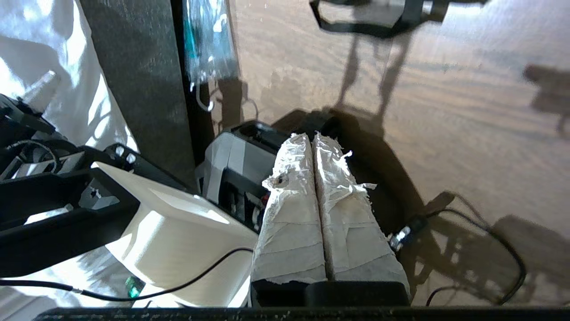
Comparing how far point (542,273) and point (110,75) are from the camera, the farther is point (110,75).
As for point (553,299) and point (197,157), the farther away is point (197,157).
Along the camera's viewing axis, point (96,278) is 0.926m out.
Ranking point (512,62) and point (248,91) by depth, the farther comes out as point (248,91).
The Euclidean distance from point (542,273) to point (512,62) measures 0.438m.
